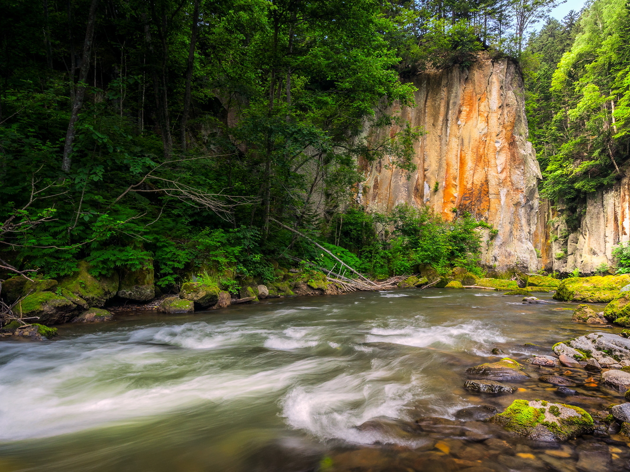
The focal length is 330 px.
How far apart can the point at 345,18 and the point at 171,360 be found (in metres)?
13.8

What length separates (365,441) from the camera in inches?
109

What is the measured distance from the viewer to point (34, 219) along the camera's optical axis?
6.51 meters

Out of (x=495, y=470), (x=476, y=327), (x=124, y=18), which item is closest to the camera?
(x=495, y=470)

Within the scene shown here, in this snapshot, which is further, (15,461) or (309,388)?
(309,388)

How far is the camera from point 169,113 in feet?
49.6

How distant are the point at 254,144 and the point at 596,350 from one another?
11591 millimetres

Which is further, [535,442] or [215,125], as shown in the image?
[215,125]

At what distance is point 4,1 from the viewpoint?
28.9 ft

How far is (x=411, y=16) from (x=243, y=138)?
1935cm

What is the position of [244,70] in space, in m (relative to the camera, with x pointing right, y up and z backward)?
(-3.25, 7.65, -15.19)

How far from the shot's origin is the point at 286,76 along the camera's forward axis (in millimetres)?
14260

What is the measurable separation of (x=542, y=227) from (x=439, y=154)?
17.0 metres

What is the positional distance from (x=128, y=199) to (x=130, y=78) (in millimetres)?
3820

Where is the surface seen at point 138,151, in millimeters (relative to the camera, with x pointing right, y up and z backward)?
(-5414, 2597, -10209)

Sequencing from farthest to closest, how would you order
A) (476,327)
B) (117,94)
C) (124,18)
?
1. (124,18)
2. (117,94)
3. (476,327)

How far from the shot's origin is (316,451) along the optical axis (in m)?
2.65

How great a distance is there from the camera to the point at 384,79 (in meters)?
15.2

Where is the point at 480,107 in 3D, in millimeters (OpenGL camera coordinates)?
(12400, 9606, -24132)

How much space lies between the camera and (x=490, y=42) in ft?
83.0

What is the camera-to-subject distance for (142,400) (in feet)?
12.4

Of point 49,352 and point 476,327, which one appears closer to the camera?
point 49,352

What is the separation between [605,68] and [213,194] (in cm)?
3101
